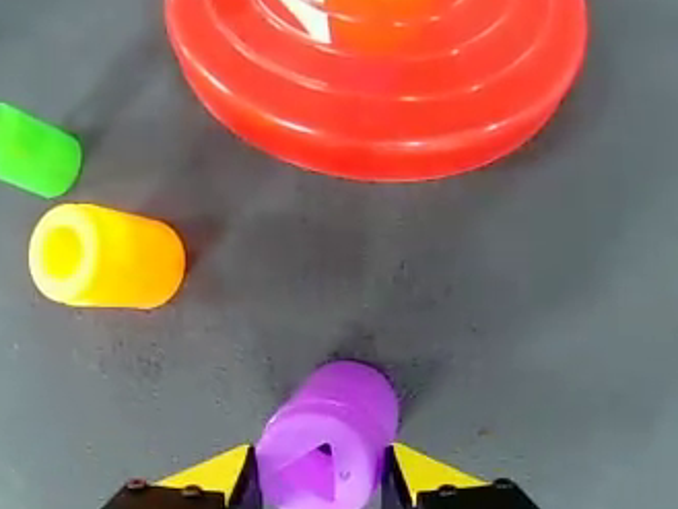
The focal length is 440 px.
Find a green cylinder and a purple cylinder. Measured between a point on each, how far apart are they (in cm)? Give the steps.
Green cylinder: at (1, 141), depth ≈ 10.7 cm
Purple cylinder: at (322, 450), depth ≈ 9.8 cm
Difference across the image ≈ 13.9 cm
Depth difference = 10.7 - 9.8 = 0.9 cm
Straight-line distance = sqrt(difference across the image^2 + depth difference^2) = sqrt(13.9^2 + 0.9^2) = 13.9 cm
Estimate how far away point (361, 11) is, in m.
0.125
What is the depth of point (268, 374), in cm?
14.9
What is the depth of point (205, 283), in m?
0.150
